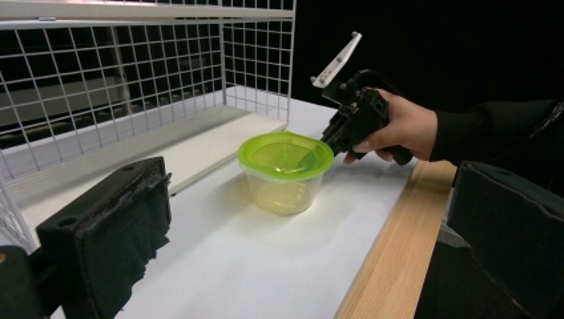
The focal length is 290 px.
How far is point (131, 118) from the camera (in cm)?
51.0
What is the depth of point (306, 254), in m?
0.28
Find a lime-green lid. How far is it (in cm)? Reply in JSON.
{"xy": [285, 156], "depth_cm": 36.1}
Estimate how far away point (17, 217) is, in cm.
21.5
